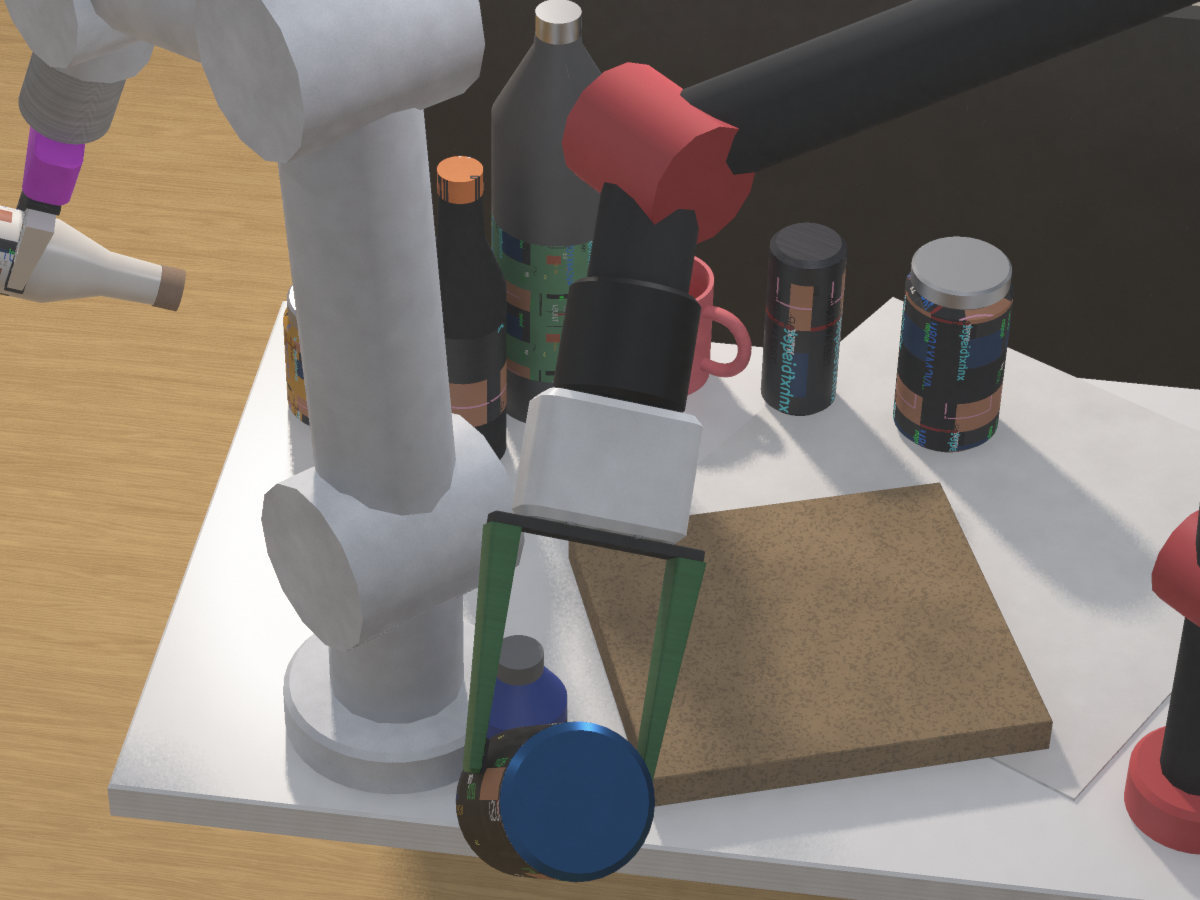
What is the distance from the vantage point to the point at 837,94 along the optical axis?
1.576 m

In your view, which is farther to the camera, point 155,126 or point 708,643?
point 155,126

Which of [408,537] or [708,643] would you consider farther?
[708,643]

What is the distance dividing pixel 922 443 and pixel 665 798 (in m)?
0.391

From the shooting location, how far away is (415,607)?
75.72 inches

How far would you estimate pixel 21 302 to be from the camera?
344.1 cm

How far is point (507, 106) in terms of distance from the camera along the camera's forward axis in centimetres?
214.7

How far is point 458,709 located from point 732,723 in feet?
0.555

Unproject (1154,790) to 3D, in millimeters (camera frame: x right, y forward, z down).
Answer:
(334, 1964, 205)

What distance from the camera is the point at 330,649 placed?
2.002m

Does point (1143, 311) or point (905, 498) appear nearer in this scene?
point (905, 498)

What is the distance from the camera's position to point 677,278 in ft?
5.192

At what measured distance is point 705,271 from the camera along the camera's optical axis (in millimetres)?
2295

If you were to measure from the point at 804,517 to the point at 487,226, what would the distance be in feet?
1.924

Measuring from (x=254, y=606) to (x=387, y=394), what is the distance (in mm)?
327

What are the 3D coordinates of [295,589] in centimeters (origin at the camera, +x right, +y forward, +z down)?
(-18.2, 195.6, 8.4)

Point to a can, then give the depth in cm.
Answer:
(557, 802), 150.5 cm

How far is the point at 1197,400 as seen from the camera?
231.8 centimetres
